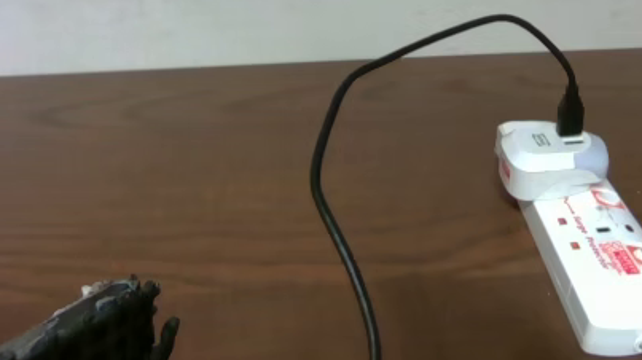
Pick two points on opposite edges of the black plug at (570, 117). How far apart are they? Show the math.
Physical size ≈ 3.4 cm
Opposite edges: (570, 85), (570, 136)
Apparent size = 136 − 85 = 51 px
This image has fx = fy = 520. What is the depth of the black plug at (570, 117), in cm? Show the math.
Distance from the camera = focal length × physical size ÷ apparent size = 520 × 3.4 ÷ 51 = 34.7 cm
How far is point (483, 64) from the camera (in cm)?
58.8
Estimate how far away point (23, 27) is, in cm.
57.7
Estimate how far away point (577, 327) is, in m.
0.278
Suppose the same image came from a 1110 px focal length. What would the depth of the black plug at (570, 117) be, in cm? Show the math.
Distance from the camera = focal length × physical size ÷ apparent size = 1110 × 3.4 ÷ 51 = 74.0 cm
